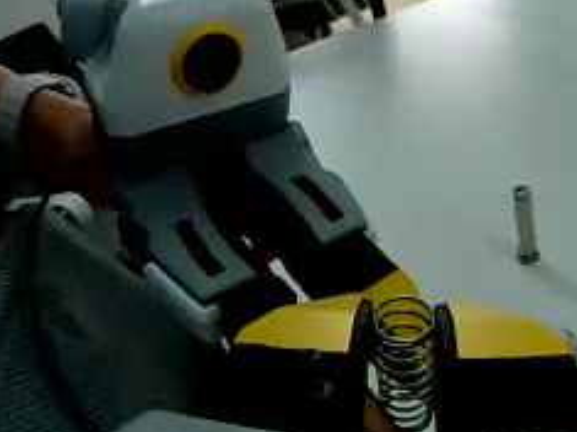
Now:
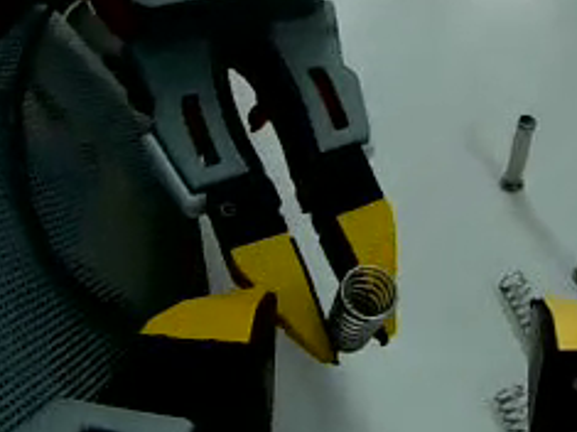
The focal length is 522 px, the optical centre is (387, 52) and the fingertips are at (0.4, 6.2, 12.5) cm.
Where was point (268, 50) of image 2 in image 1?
[249, 170]
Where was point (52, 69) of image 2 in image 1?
[54, 260]
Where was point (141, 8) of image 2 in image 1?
[120, 142]
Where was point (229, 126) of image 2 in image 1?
[227, 239]
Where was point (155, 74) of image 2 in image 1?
[144, 206]
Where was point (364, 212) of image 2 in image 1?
[382, 285]
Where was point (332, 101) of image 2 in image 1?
[322, 200]
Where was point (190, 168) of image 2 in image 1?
[195, 281]
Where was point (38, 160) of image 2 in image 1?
[62, 348]
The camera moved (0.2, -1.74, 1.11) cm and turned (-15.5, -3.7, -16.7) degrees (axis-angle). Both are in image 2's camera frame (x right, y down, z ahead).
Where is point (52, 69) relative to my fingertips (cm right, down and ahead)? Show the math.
Same point in image 1: (54, 260)
Lens distortion: too large to triangulate
Estimated depth ~ 26.7 cm
Right of the camera ~ -20.1 cm
Down from the camera ~ 1.0 cm
From the fingertips = (right, down, depth) - fingertips = (-20.1, 1.0, 26.7) - (0.4, 6.2, 12.5) = (-20.5, -5.2, 14.2) cm
If I closed now, would that point be between the fingertips? no
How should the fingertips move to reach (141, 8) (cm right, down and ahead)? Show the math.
Same point in image 1: (120, 142)
Lens distortion: too large to triangulate
Estimated depth ~ 16.5 cm
Right of the camera ~ -8.5 cm
Down from the camera ~ -1.5 cm
From the fingertips = (right, down, depth) - fingertips = (-8.5, -1.5, 16.5) - (0.4, 6.2, 12.5) = (-8.9, -7.7, 4.0) cm
If I closed now, would that point be between the fingertips? no
